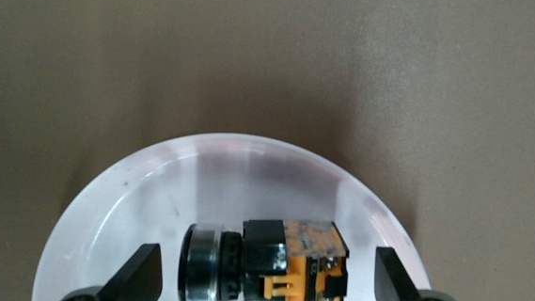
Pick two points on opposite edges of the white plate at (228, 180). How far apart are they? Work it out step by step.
Real size ≈ 16.3 cm
Opposite edges: (48, 240), (410, 240)
Size in pixels = 410 - 48 = 362 px
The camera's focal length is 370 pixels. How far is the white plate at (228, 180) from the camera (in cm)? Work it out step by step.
Distance from the camera = focal length × real size / size in pixels = 370 × 16.3 / 362 = 16.7 cm
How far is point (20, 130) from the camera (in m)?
0.180
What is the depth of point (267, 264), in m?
0.145
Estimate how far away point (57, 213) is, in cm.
18.4
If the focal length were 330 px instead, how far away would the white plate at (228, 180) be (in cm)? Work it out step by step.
Distance from the camera = focal length × real size / size in pixels = 330 × 16.3 / 362 = 14.9 cm
